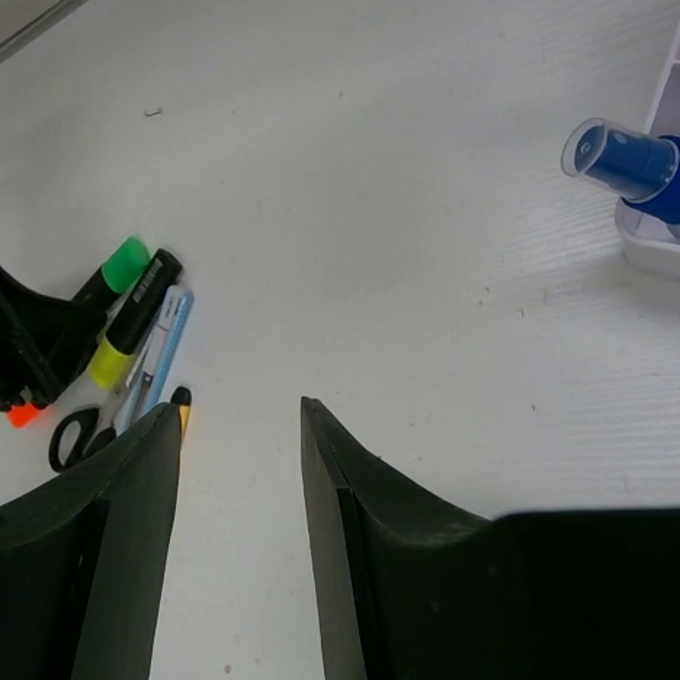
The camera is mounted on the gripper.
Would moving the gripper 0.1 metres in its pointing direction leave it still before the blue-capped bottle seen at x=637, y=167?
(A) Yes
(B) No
(B) No
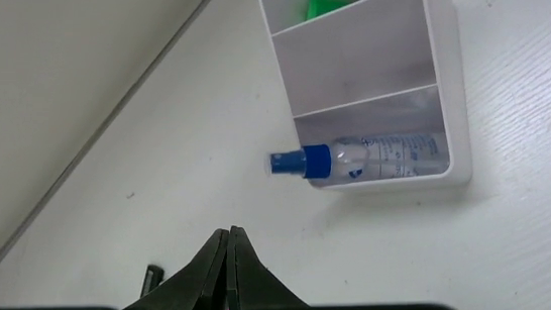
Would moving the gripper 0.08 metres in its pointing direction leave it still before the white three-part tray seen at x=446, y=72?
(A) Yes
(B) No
(A) Yes
